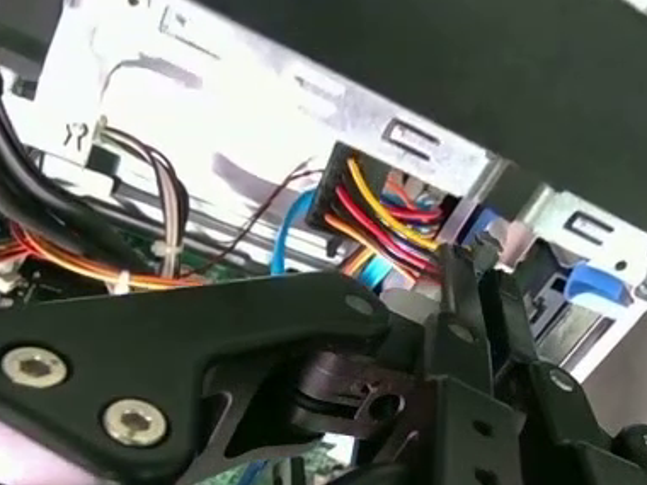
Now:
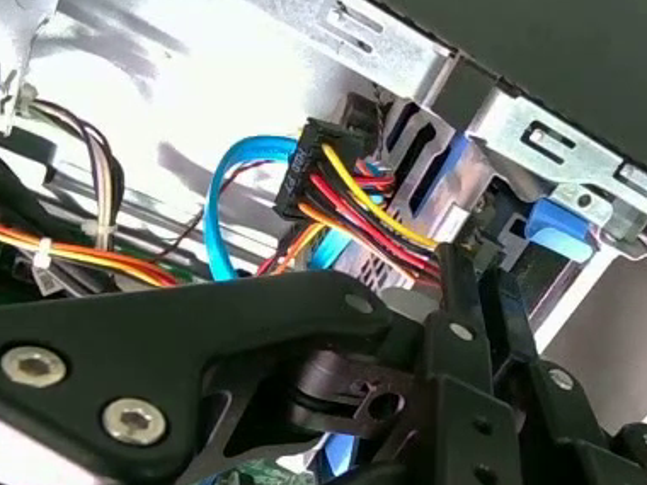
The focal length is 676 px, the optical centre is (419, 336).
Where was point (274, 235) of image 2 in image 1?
[324, 236]
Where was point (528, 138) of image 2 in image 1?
[570, 225]
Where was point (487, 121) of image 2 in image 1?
[533, 212]
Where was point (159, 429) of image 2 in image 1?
on the gripper
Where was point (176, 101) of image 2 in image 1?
[232, 115]
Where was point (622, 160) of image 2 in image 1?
out of view
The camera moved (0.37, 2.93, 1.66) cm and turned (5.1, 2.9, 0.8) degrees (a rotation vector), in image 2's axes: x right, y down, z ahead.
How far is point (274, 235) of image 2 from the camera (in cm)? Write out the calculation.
Match in image 1: (324, 236)
Lens distortion: small
Corrected for the turn = (324, 236) rotated by (-5.1, -2.9, -0.8) degrees = (289, 298)
Disparity in y = 298 - 235 = 63 px
Pixels from centre = 298 - 336 = -38 px
Depth = (focal length · move down - pixels from centre · move ahead) / disparity = (676 · 2.93 - (-38) · 1.66) / 63 = (1980.68 - (-63.08)) / 63 = 2043.76 / 63 = 32.4 cm
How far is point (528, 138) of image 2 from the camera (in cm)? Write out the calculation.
Match in image 1: (570, 225)
Lens distortion: small
Corrected for the turn = (570, 225) rotated by (-5.1, -2.9, -0.8) degrees = (532, 285)
Disparity in y = 285 - 138 = 147 px
Pixels from centre = 285 - 336 = -51 px
Depth = (focal length · move down - pixels from centre · move ahead) / disparity = (676 · 2.93 - (-51) · 1.66) / 147 = (1980.68 - (-84.66)) / 147 = 2065.34 / 147 = 14.0 cm
